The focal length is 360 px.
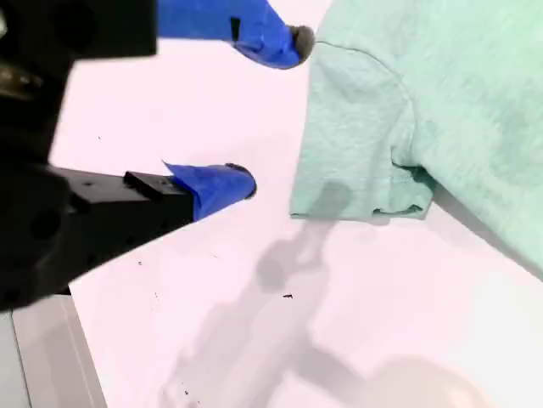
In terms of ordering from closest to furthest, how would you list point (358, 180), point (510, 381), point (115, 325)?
point (510, 381), point (358, 180), point (115, 325)

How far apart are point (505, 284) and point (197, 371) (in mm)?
158

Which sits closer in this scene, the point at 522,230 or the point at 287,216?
the point at 522,230

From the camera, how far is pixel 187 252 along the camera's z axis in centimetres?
22.9

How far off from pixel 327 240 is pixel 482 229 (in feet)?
0.21

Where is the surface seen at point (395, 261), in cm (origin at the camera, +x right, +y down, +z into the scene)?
(4.3, 2.9, 15.0)

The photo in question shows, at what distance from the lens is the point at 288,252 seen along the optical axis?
0.18m

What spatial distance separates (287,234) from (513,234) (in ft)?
0.32

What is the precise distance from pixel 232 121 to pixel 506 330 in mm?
188

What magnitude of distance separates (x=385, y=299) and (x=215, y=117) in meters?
0.17

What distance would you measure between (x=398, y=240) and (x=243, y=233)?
9.0 cm

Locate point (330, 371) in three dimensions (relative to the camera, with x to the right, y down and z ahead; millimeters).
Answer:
(17, 80, 154)

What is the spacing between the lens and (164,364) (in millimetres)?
214

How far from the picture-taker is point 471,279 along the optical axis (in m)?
0.13

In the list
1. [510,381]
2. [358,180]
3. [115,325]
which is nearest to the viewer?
[510,381]

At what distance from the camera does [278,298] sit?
0.18 meters

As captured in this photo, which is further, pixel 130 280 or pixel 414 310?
pixel 130 280

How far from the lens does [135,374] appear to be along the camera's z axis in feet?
0.75

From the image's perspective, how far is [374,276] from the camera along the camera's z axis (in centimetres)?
15.4

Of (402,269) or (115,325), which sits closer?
(402,269)

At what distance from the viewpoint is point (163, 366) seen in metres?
0.21

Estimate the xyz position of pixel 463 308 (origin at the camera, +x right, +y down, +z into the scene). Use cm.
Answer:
(6.1, 4.4, 13.2)

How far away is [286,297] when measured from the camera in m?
0.18
